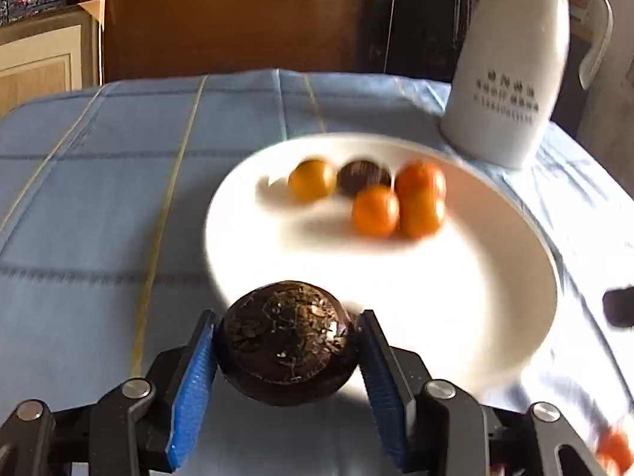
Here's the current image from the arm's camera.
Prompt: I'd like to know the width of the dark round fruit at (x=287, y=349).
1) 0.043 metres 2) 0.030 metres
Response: 1

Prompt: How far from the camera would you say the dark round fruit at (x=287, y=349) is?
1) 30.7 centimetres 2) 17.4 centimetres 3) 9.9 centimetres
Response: 3

